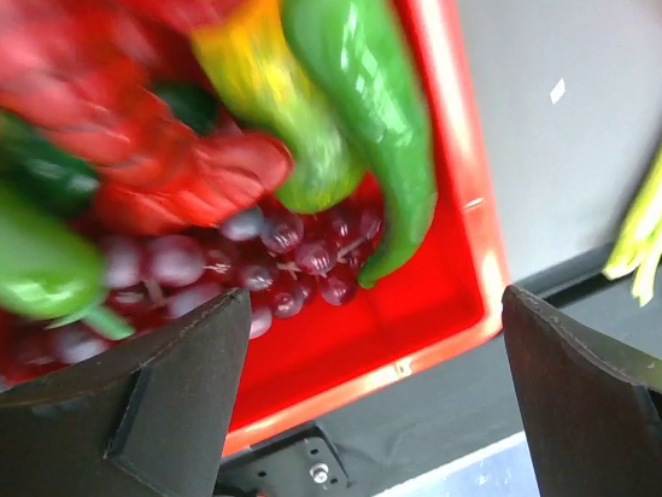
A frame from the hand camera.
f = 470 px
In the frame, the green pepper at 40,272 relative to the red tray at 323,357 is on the left.
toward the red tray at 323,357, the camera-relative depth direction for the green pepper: farther
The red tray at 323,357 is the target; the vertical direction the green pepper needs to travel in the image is down.
